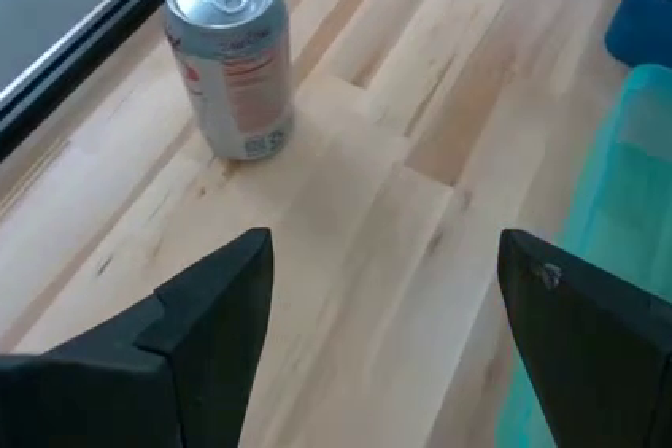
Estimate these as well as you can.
hmm, the can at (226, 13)... left of my hand or right? Tell me briefly. Left, judging by the image.
How much reach is still needed along the approach axis to get level with the can? Use m. Tell me briefly. The can is 0.166 metres ahead.
Up or down in the image to point at the can? Tell me briefly. Up, in the camera frame.
